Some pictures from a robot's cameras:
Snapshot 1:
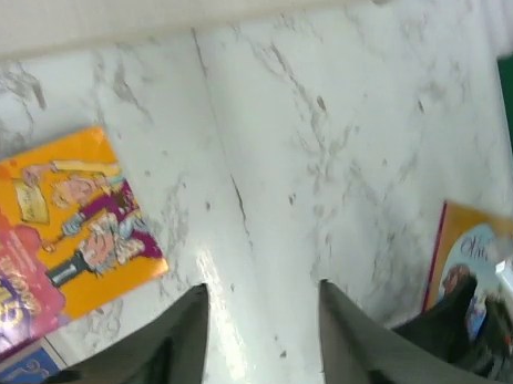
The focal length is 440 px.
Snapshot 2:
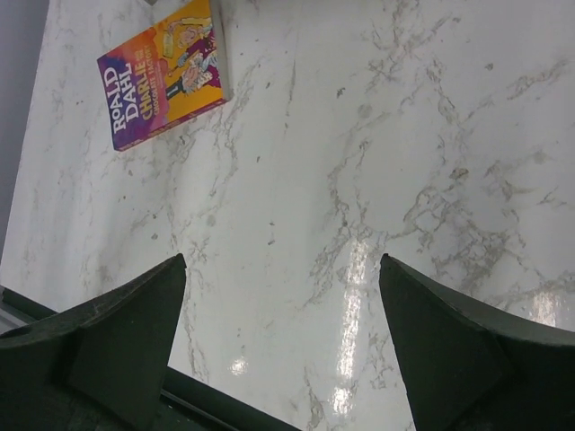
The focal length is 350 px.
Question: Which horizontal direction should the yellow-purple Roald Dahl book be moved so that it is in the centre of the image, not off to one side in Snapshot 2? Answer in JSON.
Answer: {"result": "right"}

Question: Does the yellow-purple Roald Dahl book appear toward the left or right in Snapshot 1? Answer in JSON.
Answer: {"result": "left"}

